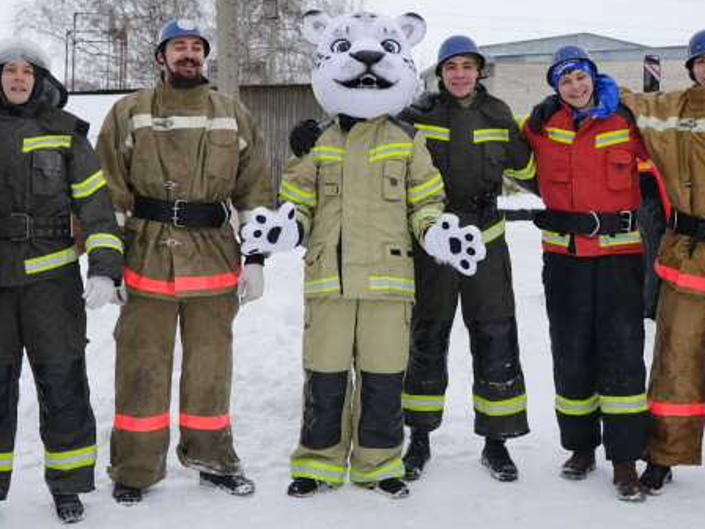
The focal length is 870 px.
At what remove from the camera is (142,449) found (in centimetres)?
372

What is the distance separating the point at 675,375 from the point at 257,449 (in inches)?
81.6

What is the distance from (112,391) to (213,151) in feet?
6.88

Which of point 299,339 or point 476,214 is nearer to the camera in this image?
point 476,214

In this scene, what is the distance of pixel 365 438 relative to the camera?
378 cm

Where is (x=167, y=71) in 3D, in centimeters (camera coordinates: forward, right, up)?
(385, -82, 86)

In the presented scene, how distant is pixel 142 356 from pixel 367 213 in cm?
116

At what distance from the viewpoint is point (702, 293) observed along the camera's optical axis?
379cm

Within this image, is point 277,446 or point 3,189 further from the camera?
point 277,446

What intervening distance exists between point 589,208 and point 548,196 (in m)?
0.21

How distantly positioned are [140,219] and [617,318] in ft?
7.08

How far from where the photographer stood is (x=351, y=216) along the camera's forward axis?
3.77m

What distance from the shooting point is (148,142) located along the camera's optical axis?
3.78 meters

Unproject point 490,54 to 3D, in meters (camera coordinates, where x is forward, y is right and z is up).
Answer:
(35.91, 5.67, 8.65)

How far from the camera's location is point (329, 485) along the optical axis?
3847 millimetres

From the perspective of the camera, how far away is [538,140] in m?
4.05

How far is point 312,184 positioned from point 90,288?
1.06 metres

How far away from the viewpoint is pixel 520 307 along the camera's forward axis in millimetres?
7897

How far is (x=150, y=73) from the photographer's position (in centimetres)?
1966

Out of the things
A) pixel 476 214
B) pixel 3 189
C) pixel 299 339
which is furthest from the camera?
pixel 299 339

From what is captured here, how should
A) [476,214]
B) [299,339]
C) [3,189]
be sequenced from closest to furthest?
1. [3,189]
2. [476,214]
3. [299,339]

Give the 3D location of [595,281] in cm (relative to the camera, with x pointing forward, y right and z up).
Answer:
(390, 109, -7)
